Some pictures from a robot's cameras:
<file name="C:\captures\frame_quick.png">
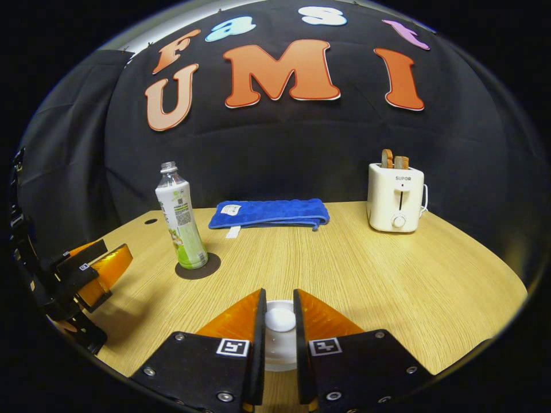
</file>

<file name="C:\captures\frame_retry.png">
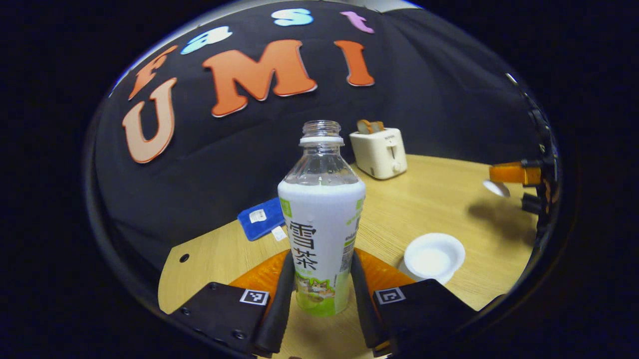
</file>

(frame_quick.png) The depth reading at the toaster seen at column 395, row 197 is 35 cm.
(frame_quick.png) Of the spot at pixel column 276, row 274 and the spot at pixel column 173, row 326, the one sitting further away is the spot at pixel column 276, row 274.
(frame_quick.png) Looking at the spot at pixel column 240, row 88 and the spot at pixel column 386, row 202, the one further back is the spot at pixel column 240, row 88.
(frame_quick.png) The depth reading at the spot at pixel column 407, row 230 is 35 cm.
